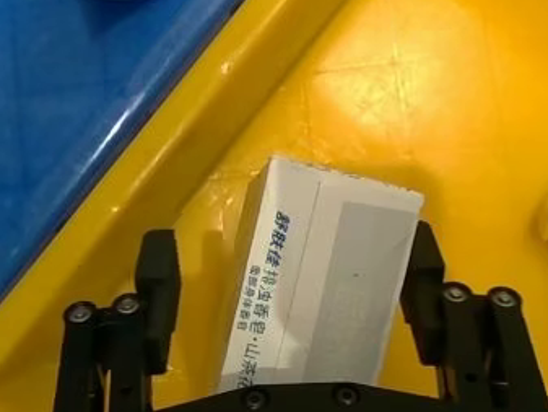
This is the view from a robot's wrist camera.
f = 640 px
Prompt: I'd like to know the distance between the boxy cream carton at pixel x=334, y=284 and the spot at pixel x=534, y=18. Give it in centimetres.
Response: The vector from the boxy cream carton at pixel x=334, y=284 to the spot at pixel x=534, y=18 has a length of 16 centimetres.

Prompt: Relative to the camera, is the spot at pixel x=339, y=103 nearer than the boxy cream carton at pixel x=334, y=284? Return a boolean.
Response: False

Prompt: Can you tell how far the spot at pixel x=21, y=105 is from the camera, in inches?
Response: The spot at pixel x=21, y=105 has a depth from the camera of 9 inches.

